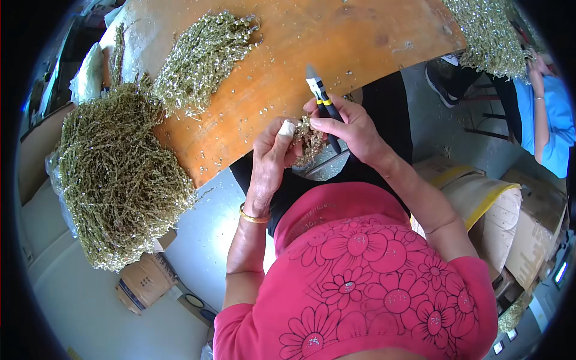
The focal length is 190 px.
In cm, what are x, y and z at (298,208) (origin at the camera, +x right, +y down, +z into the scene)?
(-0.2, 4.3, 38.2)

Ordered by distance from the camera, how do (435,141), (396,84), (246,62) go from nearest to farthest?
(246,62) < (396,84) < (435,141)

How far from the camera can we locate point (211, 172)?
0.355 meters

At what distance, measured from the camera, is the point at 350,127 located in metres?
0.213

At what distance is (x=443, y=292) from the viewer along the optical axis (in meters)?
0.124

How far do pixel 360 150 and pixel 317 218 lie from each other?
152 millimetres

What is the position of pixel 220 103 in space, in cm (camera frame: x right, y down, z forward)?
(-14.9, -16.1, 30.4)

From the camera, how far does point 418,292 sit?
136 millimetres

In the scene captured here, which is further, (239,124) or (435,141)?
(435,141)

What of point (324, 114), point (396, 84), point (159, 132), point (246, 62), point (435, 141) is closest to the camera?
point (324, 114)

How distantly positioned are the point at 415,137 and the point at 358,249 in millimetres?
889

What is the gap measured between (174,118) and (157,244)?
1.184 meters

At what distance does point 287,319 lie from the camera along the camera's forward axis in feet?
0.506

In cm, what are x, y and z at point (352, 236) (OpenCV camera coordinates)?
(6.4, 5.9, 21.1)

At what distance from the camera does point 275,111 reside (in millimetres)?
305

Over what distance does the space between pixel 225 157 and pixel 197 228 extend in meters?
1.047

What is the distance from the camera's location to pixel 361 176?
1.610ft

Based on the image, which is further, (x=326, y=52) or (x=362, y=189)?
(x=362, y=189)

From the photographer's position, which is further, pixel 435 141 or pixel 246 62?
pixel 435 141

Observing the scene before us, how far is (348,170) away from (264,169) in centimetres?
31.3

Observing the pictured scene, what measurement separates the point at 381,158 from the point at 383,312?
187 millimetres

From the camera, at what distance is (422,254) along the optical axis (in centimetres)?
16.9

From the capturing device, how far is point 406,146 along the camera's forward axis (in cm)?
41.1
